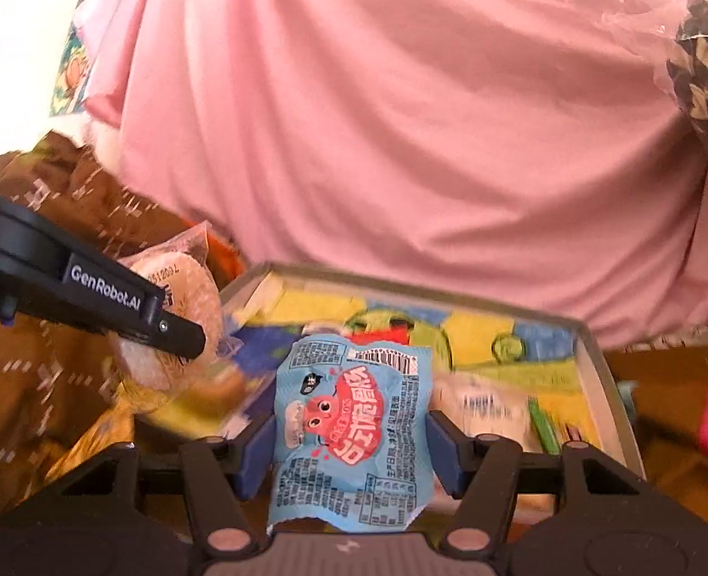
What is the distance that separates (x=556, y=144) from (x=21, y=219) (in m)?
0.464

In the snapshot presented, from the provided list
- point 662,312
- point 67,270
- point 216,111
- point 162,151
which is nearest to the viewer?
point 67,270

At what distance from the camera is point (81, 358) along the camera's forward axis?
0.265 m

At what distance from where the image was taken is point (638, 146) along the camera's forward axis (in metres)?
0.357

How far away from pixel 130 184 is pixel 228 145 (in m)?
0.152

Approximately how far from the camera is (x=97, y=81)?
47.7cm

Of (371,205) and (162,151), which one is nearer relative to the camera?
(371,205)

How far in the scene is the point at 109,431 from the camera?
20.5 cm

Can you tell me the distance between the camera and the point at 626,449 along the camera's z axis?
217 millimetres

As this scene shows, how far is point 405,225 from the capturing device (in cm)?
42.3

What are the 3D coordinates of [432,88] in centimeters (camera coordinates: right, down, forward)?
(8.9, -22.8, 42.0)

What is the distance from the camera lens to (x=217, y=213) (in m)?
0.459

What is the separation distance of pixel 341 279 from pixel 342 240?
0.046m

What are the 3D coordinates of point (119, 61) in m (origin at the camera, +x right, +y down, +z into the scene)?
(-0.354, -0.355, 0.477)

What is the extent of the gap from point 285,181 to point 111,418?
32.6cm

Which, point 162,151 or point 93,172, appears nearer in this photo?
point 93,172

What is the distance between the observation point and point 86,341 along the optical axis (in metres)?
0.272

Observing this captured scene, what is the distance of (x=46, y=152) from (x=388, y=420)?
20.78 inches

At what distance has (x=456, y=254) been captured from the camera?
415 millimetres

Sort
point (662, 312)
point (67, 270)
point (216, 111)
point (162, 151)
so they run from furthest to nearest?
point (162, 151) → point (216, 111) → point (662, 312) → point (67, 270)

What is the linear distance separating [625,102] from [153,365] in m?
0.536

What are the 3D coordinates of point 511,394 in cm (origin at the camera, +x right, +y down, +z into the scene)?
(11.4, 7.5, 27.1)

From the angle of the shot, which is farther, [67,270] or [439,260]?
[439,260]
